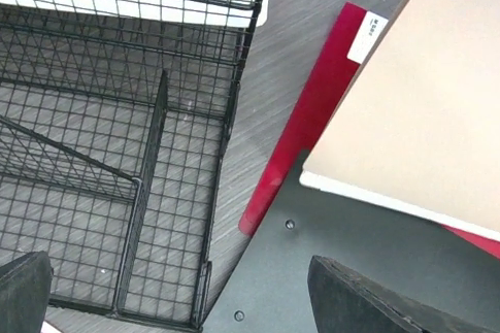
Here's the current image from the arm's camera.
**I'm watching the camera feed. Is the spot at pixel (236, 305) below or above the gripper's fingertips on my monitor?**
below

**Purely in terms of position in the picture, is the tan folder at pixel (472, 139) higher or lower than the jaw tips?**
higher

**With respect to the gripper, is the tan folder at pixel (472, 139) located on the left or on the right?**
right

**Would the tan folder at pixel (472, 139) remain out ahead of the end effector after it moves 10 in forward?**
no

